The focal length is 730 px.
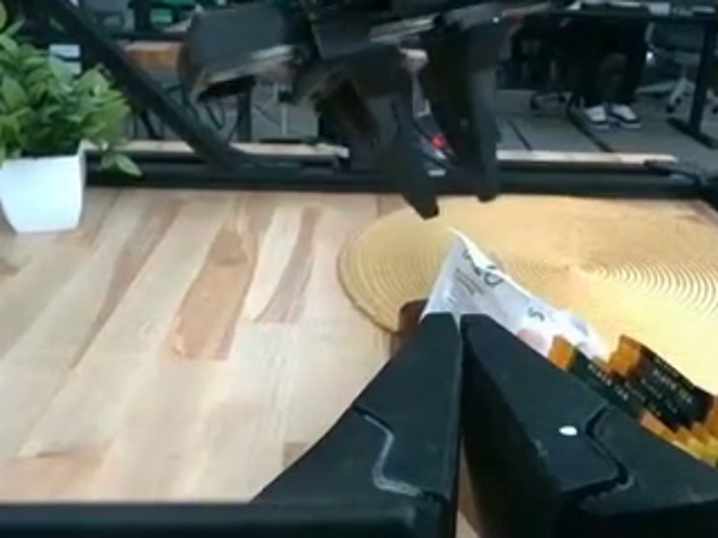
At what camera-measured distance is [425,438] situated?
6.9 centimetres

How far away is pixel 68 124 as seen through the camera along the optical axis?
0.563 metres

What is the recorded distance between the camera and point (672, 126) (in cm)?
409.3

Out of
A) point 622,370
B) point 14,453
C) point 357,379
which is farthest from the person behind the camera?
point 357,379

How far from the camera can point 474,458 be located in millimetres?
90

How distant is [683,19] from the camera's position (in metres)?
3.623

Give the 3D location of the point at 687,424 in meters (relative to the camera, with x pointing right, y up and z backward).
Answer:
(0.124, -0.059, -0.269)

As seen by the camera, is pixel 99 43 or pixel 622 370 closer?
pixel 622 370

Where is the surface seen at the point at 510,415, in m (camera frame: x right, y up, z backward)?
(0.016, -0.015, -0.075)

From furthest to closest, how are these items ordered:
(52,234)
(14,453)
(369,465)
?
(52,234) > (14,453) > (369,465)

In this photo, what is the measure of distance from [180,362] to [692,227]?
0.475 m

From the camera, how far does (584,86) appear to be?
12.837ft

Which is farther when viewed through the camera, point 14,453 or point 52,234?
point 52,234

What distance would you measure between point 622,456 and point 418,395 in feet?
0.073

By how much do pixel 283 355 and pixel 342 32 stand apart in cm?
22.2

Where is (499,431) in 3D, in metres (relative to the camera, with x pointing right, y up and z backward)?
(0.015, -0.018, -0.079)

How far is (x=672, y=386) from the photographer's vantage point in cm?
29.3

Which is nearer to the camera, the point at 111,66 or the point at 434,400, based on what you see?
the point at 434,400

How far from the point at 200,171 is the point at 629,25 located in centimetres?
362.9

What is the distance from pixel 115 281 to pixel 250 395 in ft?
0.596

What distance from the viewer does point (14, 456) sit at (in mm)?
354

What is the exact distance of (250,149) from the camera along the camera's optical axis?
76.6 cm
